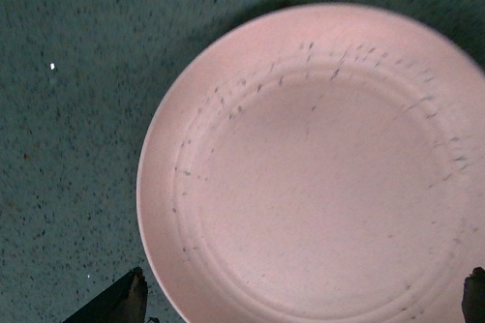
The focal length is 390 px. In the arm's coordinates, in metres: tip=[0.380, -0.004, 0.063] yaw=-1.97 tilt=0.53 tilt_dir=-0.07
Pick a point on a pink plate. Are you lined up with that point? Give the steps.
Pink plate: pixel (333, 168)
Spot straight below the gripper: (322, 230)
Offset right in the image: about 0.007 m
Offset up in the image: about 0.039 m
Image right, in the arm's axes = (cos(yaw), sin(yaw)) = (cos(-1.97), sin(-1.97)) = (-0.389, -0.921)
Image up, in the arm's axes = (-sin(yaw), cos(yaw)) = (0.921, -0.389)
Move = offset right * image right + offset up * image up = 0.007 * (-0.389, -0.921) + 0.039 * (0.921, -0.389) = (0.033, -0.022) m
New position = tip + move = (0.380, -0.004) + (0.033, -0.022) = (0.413, -0.026) m
Distance to move = sqrt(0.033^2 + (-0.022)^2) = 0.040 m
Lined up (within 0.02 m)? 0.040 >= 0.02, so no
